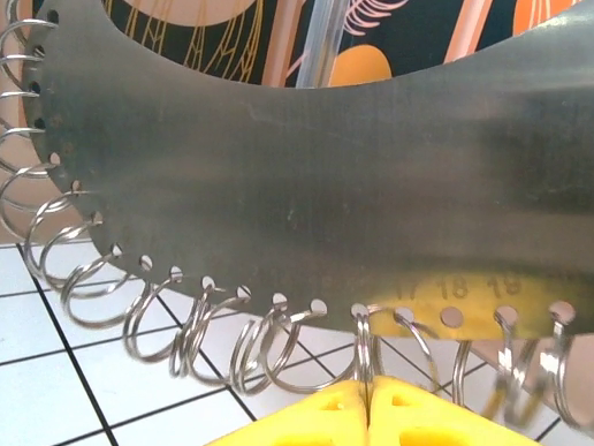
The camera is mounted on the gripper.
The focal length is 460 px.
The lateral shift required before the jaws line up with the plate at pixel <394, 175> is 5 mm right.
